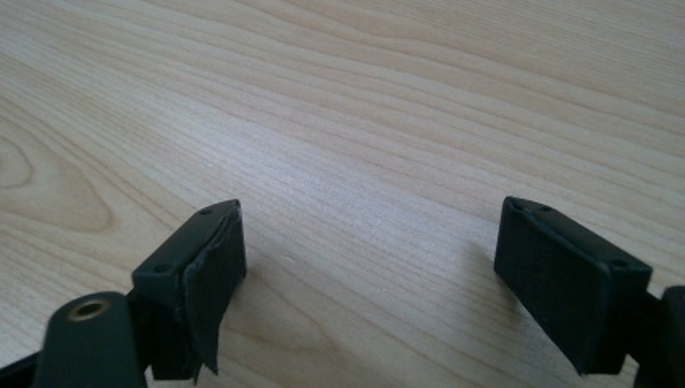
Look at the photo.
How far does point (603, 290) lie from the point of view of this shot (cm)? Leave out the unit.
6.1
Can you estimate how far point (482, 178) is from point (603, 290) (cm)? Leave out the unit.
6.9
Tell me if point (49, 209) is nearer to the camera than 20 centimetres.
yes
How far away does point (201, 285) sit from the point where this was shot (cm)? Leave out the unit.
6.6
